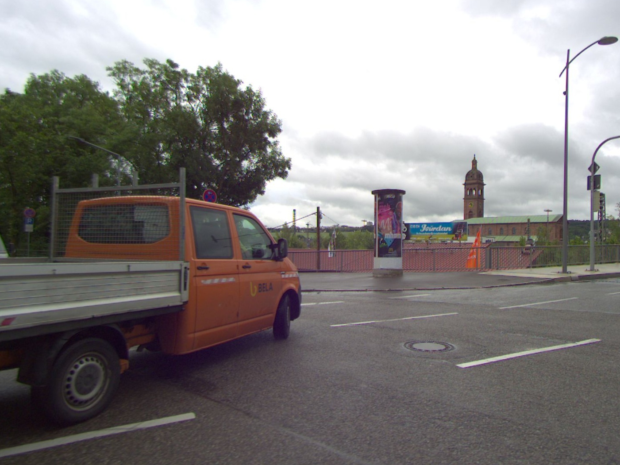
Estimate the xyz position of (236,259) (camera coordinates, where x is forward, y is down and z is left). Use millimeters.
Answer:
(5366, 318, 898)

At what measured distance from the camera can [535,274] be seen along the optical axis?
15634mm

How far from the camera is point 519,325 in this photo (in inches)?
286

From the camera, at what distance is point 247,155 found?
2679cm

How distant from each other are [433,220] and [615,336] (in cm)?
4492

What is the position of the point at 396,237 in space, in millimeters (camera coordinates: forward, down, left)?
(17789, 203, -3586)

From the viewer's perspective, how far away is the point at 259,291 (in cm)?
587

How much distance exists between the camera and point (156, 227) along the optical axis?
431 centimetres

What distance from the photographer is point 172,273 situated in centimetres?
442

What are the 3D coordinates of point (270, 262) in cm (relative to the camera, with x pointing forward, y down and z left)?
(614, 41, 55)

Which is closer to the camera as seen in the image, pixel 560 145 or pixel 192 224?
pixel 192 224

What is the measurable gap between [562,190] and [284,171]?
1779cm

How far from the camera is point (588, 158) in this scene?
17.8 meters

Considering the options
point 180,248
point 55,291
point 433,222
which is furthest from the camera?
point 433,222

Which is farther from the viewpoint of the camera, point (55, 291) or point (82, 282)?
point (82, 282)

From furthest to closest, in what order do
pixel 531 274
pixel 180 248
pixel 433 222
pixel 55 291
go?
pixel 433 222 > pixel 531 274 > pixel 180 248 > pixel 55 291

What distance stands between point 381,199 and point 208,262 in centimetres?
1354

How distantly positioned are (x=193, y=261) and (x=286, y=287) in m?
2.04

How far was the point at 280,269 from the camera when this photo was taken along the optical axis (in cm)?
646

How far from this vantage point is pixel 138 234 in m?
4.30

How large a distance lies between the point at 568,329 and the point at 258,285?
511 centimetres

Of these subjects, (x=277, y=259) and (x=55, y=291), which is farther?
(x=277, y=259)

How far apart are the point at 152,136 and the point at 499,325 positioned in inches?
961
